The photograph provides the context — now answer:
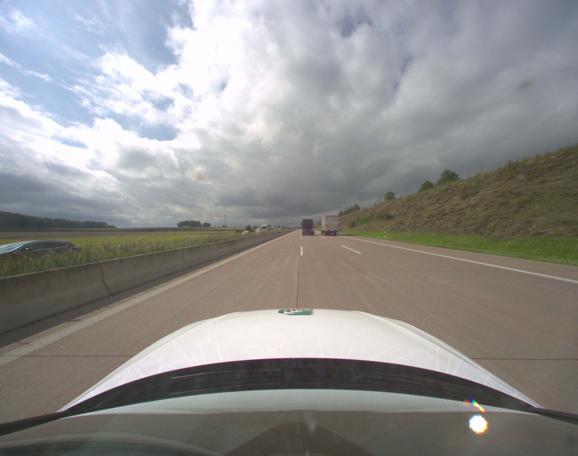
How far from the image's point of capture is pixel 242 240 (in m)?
17.5

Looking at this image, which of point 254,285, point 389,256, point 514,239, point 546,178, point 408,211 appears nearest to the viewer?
point 254,285

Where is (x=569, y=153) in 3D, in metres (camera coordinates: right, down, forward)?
(26.69, -7.02, 20.86)

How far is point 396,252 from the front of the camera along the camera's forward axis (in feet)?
42.5

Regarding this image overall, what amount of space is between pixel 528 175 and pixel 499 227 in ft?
33.6

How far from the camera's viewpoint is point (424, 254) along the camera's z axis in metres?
11.7

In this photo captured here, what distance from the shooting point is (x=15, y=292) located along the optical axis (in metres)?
3.57

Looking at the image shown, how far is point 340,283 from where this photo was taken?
590 cm

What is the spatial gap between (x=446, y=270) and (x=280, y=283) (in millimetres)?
5747

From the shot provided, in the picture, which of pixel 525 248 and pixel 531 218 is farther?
pixel 531 218

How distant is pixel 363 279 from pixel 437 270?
310 cm

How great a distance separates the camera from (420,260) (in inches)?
384

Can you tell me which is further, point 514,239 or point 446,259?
point 514,239

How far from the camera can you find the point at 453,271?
24.1 ft

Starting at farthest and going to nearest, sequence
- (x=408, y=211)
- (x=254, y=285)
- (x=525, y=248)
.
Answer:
1. (x=408, y=211)
2. (x=525, y=248)
3. (x=254, y=285)

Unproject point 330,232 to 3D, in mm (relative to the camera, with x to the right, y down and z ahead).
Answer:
(7173, 1121, 41310)

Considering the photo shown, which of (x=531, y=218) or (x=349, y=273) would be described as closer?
(x=349, y=273)

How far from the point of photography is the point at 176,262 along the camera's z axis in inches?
317

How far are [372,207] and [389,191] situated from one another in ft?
25.1

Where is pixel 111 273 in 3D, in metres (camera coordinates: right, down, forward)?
(-4.50, 1.15, 5.35)

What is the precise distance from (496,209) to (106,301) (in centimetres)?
2832

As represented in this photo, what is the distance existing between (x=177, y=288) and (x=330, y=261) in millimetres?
6329

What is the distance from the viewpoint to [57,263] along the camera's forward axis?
4.49 metres
